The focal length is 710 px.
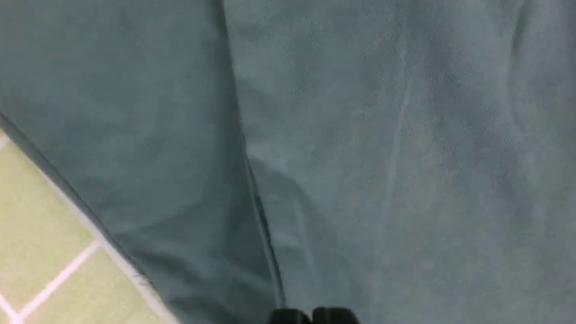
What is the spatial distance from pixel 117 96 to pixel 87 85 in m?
0.012

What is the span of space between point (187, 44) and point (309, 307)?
0.094 metres

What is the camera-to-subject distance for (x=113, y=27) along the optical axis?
0.240 m

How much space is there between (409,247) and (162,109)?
0.300 feet

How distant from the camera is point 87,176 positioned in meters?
0.235

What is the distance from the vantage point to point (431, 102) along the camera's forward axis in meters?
0.215

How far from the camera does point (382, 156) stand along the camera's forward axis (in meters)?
0.216

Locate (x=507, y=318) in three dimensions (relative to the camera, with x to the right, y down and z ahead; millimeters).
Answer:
(64, 45, 205)

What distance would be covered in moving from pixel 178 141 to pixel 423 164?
0.079 metres

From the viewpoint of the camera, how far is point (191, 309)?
224 mm

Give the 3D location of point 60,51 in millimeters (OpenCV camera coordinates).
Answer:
(-77, -38, 242)

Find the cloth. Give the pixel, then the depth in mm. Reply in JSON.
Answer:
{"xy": [435, 119], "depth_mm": 214}

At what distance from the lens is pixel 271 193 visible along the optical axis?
222mm

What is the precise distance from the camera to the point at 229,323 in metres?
0.221

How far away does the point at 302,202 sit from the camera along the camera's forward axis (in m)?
0.220
